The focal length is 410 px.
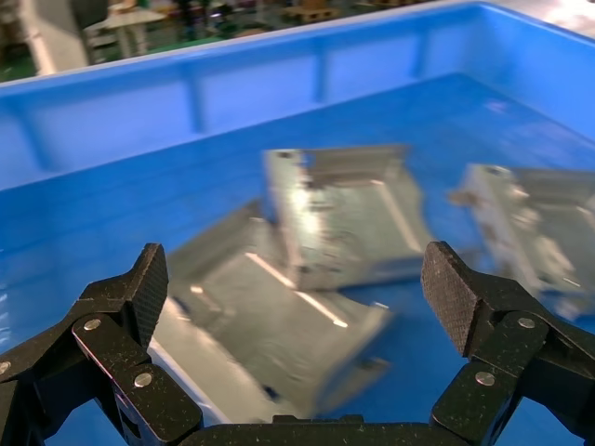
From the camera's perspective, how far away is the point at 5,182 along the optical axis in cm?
31.3

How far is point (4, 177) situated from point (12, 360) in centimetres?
29.0

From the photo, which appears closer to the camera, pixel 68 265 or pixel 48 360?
pixel 48 360

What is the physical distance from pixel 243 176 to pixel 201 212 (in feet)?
0.182

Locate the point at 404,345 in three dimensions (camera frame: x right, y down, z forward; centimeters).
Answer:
(6.3, 7.2, 24.3)

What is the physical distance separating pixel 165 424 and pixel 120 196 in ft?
0.930

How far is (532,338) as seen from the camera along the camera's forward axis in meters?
0.102

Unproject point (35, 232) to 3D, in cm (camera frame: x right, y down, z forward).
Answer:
(-19.7, 0.7, 28.7)

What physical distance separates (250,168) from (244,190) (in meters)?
0.030

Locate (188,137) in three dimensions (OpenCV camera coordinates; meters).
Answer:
(-0.104, -0.081, 0.378)

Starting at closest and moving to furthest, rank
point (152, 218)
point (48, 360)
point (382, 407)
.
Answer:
point (48, 360), point (382, 407), point (152, 218)

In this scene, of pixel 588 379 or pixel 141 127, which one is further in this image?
pixel 141 127

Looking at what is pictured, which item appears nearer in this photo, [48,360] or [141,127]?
[48,360]

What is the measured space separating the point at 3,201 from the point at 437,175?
0.365 metres

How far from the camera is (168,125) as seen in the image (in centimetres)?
36.0

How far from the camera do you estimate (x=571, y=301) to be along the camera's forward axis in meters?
0.243

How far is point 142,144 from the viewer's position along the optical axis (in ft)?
1.171

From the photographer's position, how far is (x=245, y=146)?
1.254 ft

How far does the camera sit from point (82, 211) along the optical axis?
1.006 feet

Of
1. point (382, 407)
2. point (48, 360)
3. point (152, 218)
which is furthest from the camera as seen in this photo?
point (152, 218)

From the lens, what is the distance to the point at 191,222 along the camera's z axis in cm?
30.5

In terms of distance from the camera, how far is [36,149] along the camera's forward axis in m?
0.311

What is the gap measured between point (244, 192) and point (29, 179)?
0.596 ft
